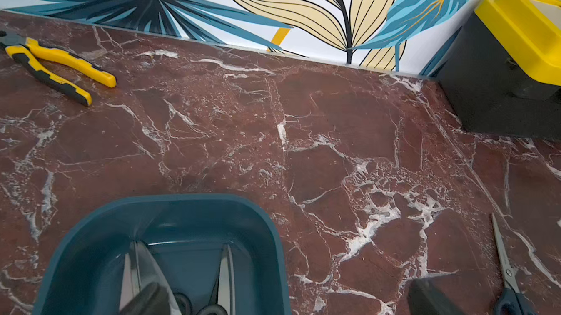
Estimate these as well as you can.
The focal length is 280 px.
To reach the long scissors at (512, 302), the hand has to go right.
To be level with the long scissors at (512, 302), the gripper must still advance 0.14 metres.
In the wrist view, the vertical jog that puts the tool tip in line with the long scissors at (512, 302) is 0.22 metres down.
